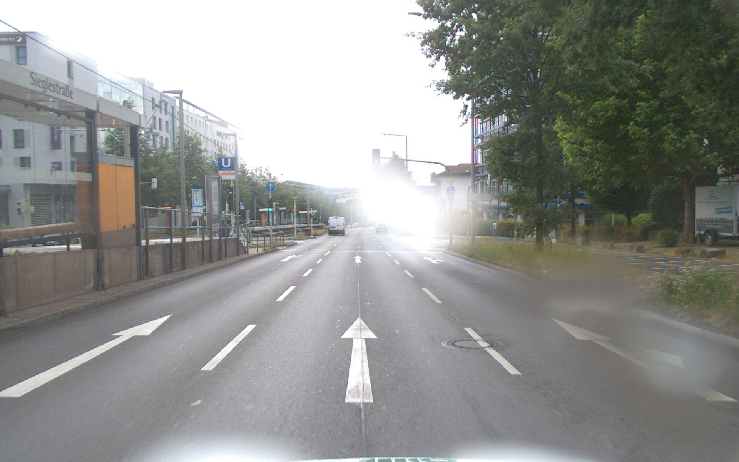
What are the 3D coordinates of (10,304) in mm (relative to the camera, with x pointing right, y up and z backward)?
(-5434, -1092, -9262)

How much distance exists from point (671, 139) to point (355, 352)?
65.9 ft

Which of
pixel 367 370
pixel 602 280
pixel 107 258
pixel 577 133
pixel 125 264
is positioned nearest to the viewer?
pixel 367 370

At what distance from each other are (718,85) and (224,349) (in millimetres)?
9261

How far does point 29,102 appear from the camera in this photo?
9.94 metres

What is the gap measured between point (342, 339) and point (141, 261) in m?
8.39

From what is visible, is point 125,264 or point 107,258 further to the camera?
point 125,264

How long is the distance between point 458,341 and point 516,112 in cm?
1562

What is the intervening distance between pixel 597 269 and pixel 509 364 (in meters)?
12.1

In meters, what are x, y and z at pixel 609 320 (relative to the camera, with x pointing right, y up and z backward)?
(3.76, -1.44, -10.02)

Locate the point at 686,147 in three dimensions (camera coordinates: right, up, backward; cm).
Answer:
(1157, 283, -2312)

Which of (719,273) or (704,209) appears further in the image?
(704,209)

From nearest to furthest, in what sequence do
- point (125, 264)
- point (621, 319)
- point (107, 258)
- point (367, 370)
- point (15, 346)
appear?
point (367, 370)
point (15, 346)
point (621, 319)
point (107, 258)
point (125, 264)

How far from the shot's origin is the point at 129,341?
7.82 m

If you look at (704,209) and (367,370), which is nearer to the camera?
(367,370)

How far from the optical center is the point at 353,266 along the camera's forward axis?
2190 cm

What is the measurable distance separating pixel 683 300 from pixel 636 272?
678 cm

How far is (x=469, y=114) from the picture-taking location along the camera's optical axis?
71.1ft

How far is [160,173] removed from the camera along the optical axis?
77.5 metres

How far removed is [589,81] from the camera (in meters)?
19.9

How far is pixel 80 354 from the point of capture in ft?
23.3

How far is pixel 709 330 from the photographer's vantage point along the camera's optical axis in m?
8.70

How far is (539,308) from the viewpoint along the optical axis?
11.4 meters
